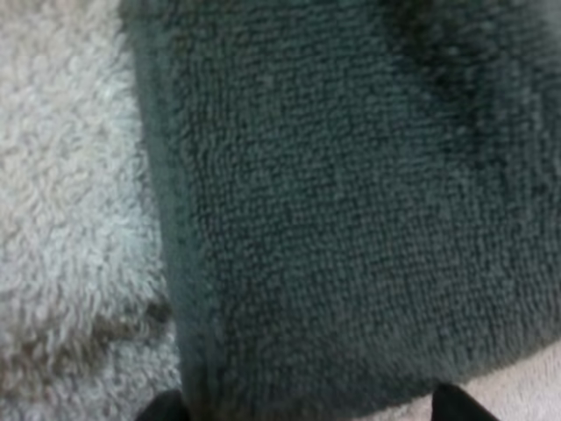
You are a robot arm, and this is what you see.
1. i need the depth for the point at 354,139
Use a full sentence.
In camera coordinates, the point at 354,139 has a depth of 108 millimetres.
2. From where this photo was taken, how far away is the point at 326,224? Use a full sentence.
From the lens, the point at 326,224 is about 106 millimetres away.
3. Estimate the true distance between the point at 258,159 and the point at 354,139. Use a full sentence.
The straight-line distance between the point at 258,159 and the point at 354,139 is 21 millimetres.
